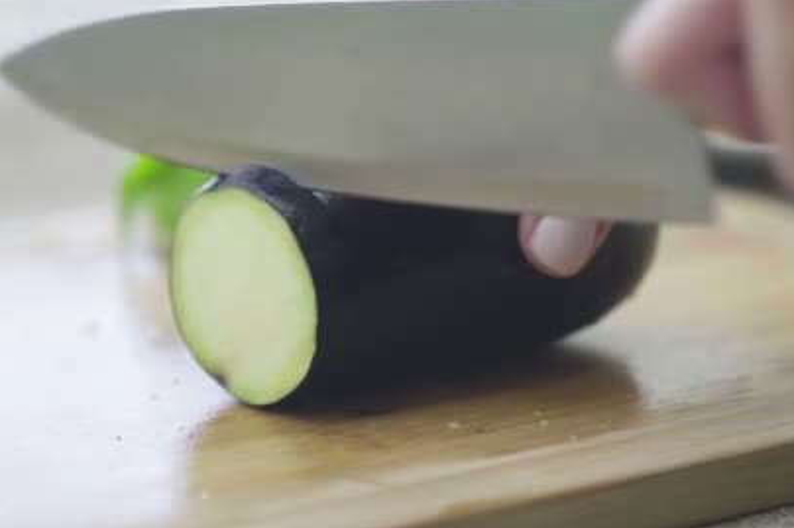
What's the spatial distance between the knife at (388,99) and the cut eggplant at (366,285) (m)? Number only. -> 0.053
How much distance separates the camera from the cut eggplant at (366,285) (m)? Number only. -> 0.570
